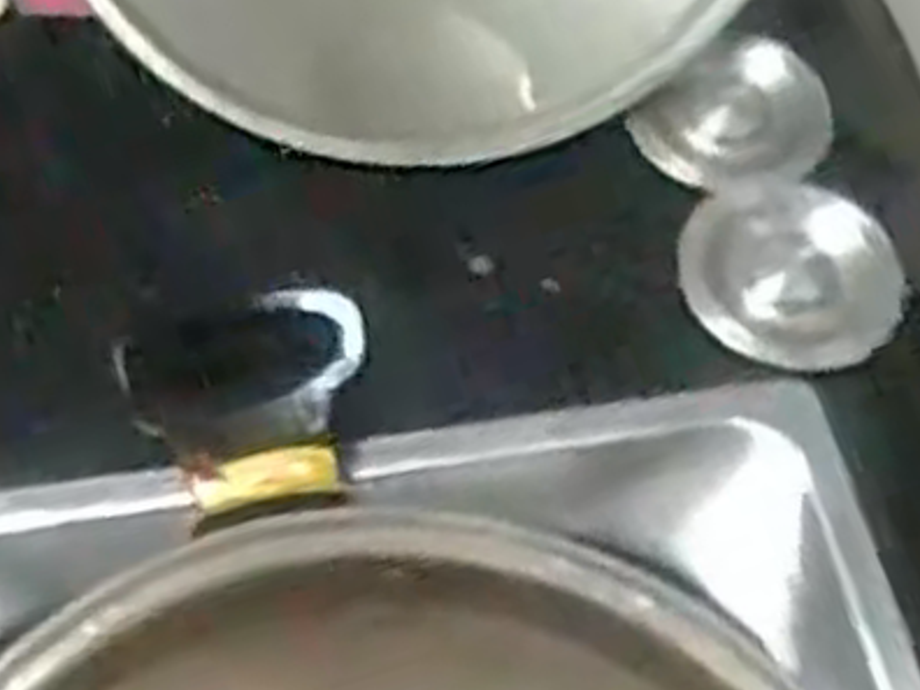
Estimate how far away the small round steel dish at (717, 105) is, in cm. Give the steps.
Edge pixels: (624, 121), (834, 121)
Actual span: about 8.7 cm
Span in the image = 834 - 624 = 210 px
Focal length: about 1640 px
Depth = focal length * actual span / span in the image = 1640 * 8.7 / 210 = 67.9 cm
